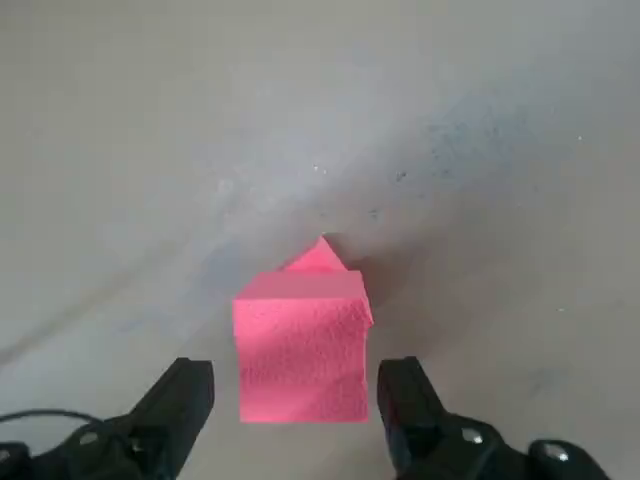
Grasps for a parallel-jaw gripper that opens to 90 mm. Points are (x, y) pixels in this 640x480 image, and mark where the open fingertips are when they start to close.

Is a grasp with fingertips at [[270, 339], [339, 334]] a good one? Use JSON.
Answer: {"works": false, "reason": "too_narrow"}

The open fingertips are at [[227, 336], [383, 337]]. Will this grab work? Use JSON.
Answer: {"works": true}

